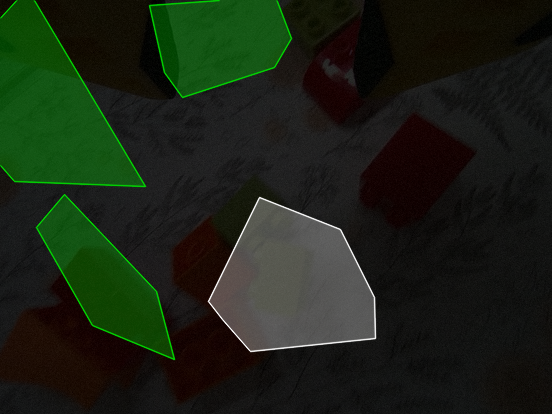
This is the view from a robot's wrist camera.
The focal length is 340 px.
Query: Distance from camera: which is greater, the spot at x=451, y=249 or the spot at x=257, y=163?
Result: the spot at x=257, y=163
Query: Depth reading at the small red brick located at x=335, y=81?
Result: 173 mm
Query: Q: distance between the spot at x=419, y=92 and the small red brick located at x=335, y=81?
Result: 47 mm
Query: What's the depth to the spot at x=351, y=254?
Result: 174 mm
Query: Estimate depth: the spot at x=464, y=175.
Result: 167 mm
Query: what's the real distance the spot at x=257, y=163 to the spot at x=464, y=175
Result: 108 mm
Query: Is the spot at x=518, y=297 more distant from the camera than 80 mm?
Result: yes
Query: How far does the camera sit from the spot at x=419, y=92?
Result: 179 mm
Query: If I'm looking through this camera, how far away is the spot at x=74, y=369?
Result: 167 mm
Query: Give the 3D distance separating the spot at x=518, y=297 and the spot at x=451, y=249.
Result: 35 mm
